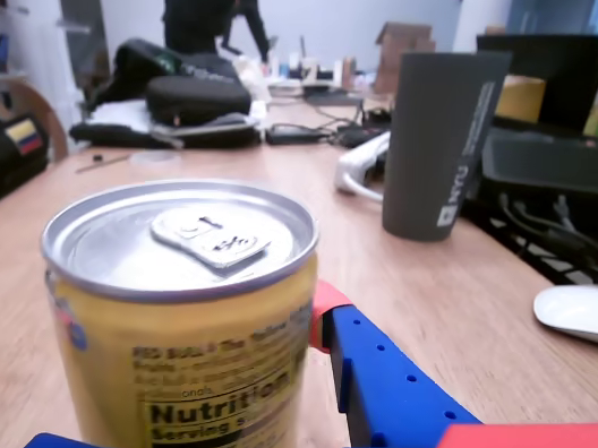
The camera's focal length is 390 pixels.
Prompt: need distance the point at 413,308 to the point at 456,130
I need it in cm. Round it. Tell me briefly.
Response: Taking depth into account, the point at 413,308 and the point at 456,130 are 12 centimetres apart.

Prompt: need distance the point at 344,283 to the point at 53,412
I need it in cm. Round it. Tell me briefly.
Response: Taking depth into account, the point at 344,283 and the point at 53,412 are 17 centimetres apart.

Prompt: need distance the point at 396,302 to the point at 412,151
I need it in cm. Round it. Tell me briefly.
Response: Taking depth into account, the point at 396,302 and the point at 412,151 are 11 centimetres apart.

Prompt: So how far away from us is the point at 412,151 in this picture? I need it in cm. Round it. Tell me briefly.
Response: The camera sees the point at 412,151 at a depth of 29 centimetres.

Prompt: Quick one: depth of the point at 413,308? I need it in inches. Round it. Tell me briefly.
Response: The point at 413,308 is at a depth of 9 inches.

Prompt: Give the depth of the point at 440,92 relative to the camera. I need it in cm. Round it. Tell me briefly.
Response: The camera is separated from the point at 440,92 by 27 centimetres.

